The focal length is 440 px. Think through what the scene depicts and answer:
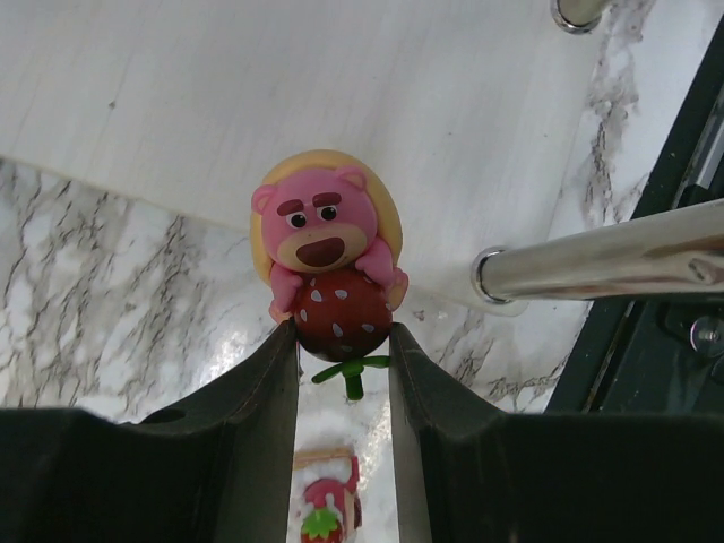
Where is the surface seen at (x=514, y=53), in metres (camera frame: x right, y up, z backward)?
(0.082, 0.123, -0.242)

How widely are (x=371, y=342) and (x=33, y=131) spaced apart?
198mm

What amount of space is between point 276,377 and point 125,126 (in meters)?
0.183

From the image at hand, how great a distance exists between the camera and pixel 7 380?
263 mm

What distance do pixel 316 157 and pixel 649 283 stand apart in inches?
4.14

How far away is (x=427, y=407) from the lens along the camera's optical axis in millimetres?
78

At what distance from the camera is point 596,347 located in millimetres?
313

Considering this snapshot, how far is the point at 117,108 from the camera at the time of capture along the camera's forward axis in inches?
8.49

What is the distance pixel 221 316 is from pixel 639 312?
29.2 centimetres

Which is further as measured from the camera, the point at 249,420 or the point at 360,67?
the point at 360,67

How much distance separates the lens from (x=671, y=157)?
1.080 feet

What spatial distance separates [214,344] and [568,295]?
0.686 ft

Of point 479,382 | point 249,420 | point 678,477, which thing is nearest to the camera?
point 678,477

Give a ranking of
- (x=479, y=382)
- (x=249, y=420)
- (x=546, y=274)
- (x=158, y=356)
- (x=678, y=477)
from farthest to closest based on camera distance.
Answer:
(x=479, y=382)
(x=158, y=356)
(x=546, y=274)
(x=249, y=420)
(x=678, y=477)

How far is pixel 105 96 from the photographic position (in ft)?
0.706

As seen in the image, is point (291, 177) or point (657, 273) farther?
point (291, 177)

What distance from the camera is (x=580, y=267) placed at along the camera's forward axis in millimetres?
148

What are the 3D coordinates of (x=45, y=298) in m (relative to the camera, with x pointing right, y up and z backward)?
(-0.195, -0.013, -0.268)

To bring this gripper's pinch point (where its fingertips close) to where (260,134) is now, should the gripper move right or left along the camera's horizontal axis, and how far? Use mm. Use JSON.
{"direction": "left", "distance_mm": 46}

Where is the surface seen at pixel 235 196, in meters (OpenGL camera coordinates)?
(-0.064, 0.040, -0.220)

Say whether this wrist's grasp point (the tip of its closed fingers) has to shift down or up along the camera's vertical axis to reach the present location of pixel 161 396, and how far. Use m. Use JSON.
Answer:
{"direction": "down", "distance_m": 0.055}

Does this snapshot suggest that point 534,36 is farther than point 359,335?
Yes

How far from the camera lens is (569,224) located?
312 mm

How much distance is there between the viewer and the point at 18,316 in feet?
0.871

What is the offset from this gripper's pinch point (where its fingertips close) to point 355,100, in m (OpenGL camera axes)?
(0.002, 0.111, -0.081)

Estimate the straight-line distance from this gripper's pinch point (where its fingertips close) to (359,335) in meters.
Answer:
0.013

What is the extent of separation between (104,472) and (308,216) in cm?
10.7
